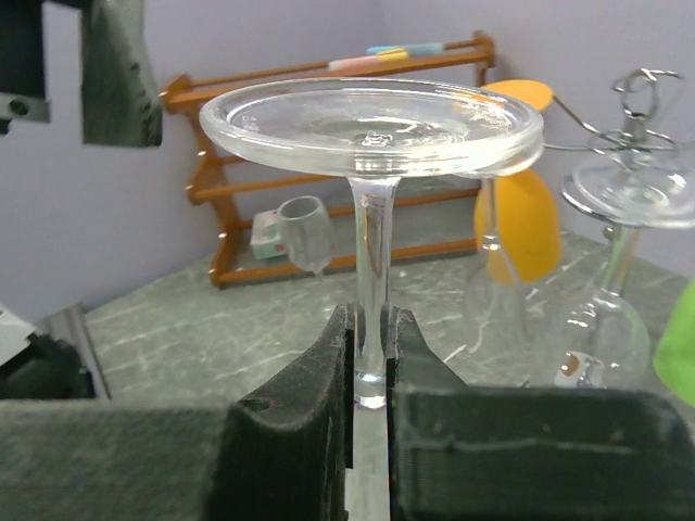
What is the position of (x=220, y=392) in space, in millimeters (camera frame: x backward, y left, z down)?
(-625, 160, 169)

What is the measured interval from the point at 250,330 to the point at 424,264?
0.287m

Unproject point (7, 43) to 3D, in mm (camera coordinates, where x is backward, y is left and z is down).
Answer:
(-187, 125, -80)

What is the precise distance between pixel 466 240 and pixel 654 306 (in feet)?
0.947

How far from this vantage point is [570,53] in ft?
2.089

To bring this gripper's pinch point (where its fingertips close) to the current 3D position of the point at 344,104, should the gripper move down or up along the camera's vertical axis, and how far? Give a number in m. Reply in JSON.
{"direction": "up", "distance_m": 0.057}

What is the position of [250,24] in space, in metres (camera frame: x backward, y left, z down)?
(-0.813, 0.162, -0.400)

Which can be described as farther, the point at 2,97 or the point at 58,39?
the point at 58,39

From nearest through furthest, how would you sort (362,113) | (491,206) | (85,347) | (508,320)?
1. (362,113)
2. (491,206)
3. (508,320)
4. (85,347)

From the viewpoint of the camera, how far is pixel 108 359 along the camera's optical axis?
722 millimetres

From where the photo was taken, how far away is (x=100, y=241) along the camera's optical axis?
2.703ft

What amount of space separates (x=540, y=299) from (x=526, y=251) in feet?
0.854

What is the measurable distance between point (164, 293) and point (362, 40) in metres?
0.606

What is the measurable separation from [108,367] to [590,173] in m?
0.692

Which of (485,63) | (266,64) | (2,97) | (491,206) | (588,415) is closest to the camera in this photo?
(588,415)

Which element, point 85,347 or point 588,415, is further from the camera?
point 85,347

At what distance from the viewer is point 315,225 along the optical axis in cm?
60.3

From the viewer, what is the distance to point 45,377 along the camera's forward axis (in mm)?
527

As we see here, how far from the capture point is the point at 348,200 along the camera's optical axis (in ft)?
3.102

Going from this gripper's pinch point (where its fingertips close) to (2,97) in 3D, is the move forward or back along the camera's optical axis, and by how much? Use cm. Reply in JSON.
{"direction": "forward", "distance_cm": 3.8}

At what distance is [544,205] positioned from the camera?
40.7 cm

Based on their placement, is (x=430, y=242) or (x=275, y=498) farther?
(x=430, y=242)

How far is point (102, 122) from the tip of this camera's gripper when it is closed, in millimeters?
114

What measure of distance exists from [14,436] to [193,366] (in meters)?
0.679

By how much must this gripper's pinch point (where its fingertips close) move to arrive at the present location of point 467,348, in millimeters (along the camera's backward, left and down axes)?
(-448, -145, 96)

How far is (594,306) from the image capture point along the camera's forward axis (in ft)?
0.885

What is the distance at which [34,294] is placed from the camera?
80.6 centimetres
